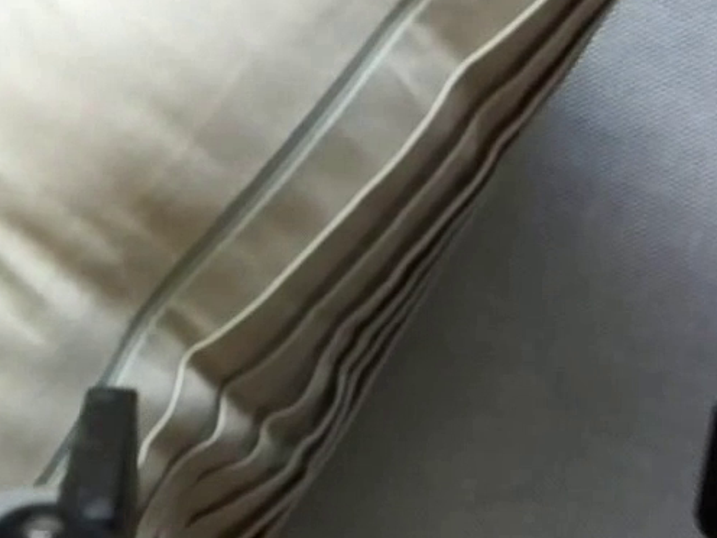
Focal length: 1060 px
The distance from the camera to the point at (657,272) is 12.5 inches.
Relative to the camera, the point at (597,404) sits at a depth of 12.3 inches.
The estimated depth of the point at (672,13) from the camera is 13.0 inches.
